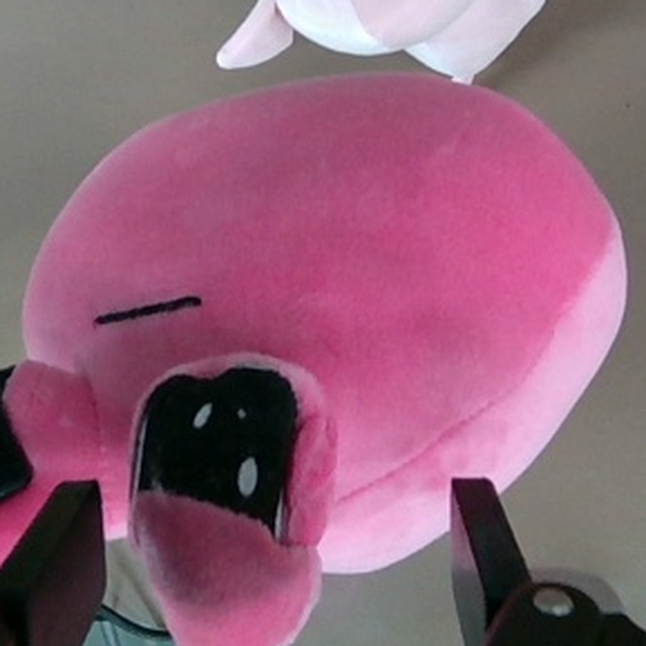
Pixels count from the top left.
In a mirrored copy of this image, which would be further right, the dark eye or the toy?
the dark eye
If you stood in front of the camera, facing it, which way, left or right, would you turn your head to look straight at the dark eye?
right
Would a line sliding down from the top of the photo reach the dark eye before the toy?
no
